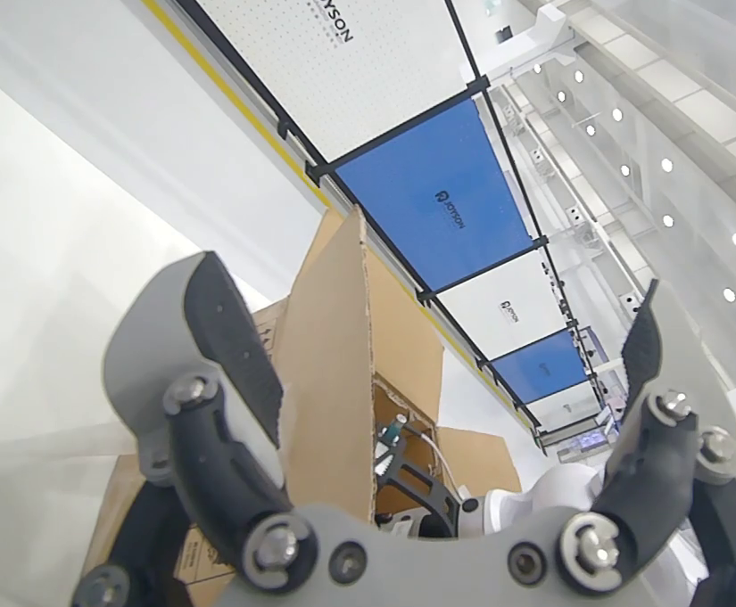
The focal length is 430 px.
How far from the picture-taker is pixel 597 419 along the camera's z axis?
16.791 feet

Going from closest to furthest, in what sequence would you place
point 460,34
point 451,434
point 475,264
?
point 451,434 → point 460,34 → point 475,264

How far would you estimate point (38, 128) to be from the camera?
0.430 m

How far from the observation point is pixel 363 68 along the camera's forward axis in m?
2.102

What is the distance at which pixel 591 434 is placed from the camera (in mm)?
5235

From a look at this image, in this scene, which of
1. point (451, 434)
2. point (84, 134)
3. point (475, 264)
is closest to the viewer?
point (451, 434)

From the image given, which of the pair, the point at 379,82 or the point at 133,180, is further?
the point at 379,82

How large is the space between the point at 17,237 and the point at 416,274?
2969mm

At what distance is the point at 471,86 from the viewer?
217.7cm

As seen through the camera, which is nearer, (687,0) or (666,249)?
(687,0)

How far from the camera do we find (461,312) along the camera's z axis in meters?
3.633

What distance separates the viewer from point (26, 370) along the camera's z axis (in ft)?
1.159

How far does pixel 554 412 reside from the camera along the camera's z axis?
518.4 cm

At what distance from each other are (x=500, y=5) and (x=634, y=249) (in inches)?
219.84

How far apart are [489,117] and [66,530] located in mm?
2593

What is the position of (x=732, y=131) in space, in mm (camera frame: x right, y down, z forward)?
(5029, -2370, 4912)

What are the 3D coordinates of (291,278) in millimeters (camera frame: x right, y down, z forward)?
(-334, -114, 1966)

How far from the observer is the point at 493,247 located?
310.6 centimetres

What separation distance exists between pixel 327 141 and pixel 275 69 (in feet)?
1.503

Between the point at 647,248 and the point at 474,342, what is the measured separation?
485.9 centimetres

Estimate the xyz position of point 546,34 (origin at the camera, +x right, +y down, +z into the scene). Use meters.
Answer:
(3.153, -4.862, 6.833)

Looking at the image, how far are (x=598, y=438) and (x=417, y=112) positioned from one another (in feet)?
15.945

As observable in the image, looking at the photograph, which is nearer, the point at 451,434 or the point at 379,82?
the point at 451,434
